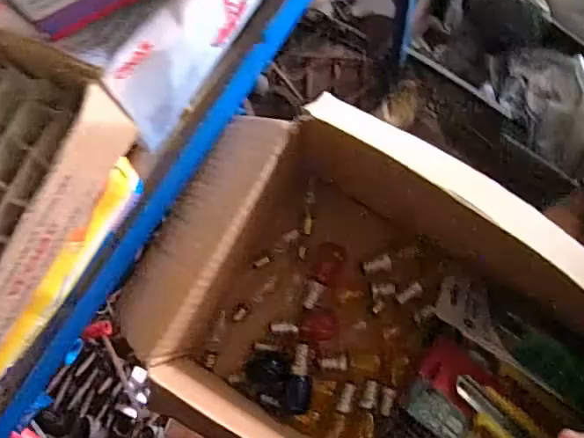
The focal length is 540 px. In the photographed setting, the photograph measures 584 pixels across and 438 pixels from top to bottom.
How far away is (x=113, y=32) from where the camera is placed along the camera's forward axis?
0.985 feet

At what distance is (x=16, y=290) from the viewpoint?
257mm

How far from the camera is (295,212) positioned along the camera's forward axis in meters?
0.439

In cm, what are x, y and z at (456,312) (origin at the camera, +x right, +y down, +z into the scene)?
(12.5, 6.2, 38.3)

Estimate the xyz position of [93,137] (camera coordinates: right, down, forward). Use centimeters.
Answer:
(-10.1, -4.4, 26.6)

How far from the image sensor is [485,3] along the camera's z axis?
986mm

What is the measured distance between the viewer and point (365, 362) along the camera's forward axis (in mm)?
417

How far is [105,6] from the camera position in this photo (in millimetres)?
289

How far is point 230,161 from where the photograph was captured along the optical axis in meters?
0.371

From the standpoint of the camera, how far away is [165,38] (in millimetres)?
302

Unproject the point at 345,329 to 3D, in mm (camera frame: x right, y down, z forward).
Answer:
(45, 84, 423)

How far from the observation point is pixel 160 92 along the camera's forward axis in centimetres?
33.1
